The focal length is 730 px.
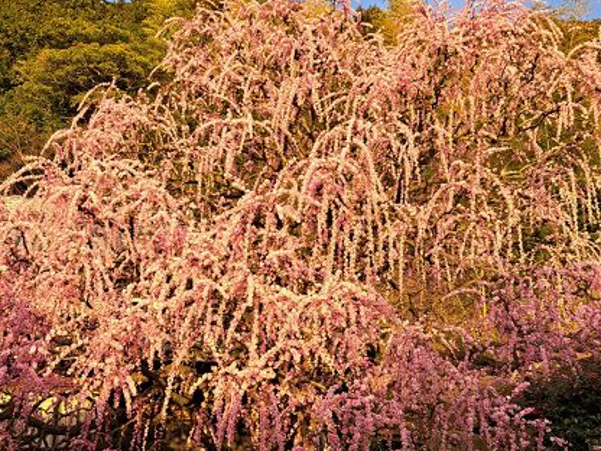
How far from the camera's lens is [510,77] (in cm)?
738

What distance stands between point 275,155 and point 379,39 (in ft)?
5.95

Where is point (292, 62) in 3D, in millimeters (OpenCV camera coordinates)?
(-80, -1583, 7119)

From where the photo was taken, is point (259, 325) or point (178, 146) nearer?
point (259, 325)

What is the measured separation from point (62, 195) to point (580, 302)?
16.0ft

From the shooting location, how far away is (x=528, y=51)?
739 centimetres

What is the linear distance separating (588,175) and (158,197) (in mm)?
3707

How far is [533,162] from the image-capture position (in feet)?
24.0

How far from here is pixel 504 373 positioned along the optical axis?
6.75 m

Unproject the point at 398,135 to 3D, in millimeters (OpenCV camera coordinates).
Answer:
(908, -847, 6936)

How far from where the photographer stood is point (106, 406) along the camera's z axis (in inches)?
256

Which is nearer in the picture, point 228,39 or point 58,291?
point 58,291

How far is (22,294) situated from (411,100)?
3992mm

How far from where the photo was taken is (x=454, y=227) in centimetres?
710

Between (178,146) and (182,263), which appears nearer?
(182,263)

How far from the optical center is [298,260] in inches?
231

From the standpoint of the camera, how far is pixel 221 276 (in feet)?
18.5

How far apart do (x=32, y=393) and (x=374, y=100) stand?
3.91 meters

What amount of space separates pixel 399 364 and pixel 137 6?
36753 millimetres

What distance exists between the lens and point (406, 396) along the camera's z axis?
5.85 meters

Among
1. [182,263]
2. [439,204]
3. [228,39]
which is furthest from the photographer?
[228,39]

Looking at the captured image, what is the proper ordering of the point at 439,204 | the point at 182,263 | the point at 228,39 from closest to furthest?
the point at 182,263 < the point at 439,204 < the point at 228,39

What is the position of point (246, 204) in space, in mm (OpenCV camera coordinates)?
(-422, -163, 5670)
